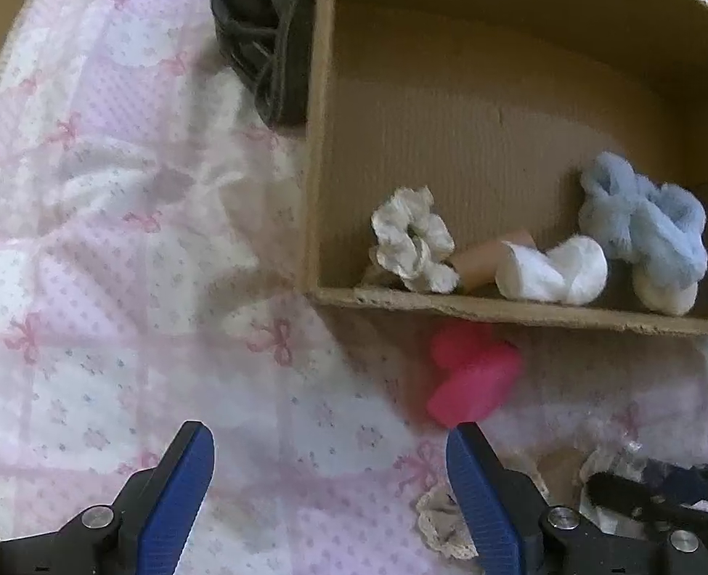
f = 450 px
sensor-to-surface at x=295, y=302 distance (centimetres):
20.9
depth at the surface at x=12, y=197 (centimetres):
21.3
the surface at x=38, y=86 distance to camera (centimetres):
23.3
distance camera to the surface at x=311, y=21 (centimetres):
22.9
